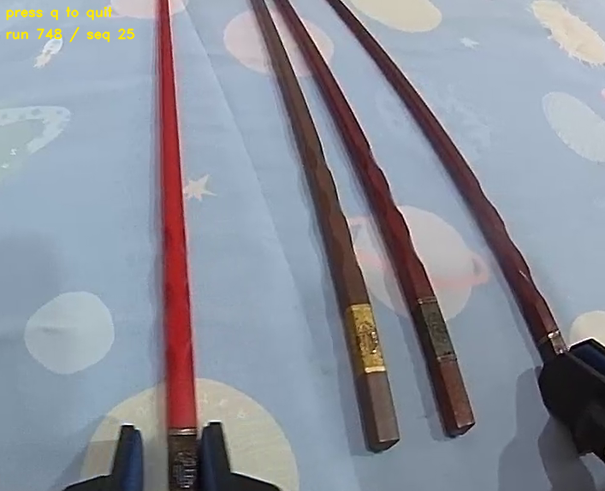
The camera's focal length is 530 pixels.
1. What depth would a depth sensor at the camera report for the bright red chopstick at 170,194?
Approx. 15.8 cm
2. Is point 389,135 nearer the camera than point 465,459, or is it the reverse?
Point 465,459
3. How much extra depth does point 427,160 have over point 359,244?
Approx. 2.8 cm
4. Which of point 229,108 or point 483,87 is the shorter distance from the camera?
Point 229,108
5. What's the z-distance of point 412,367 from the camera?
Approx. 14.5 cm
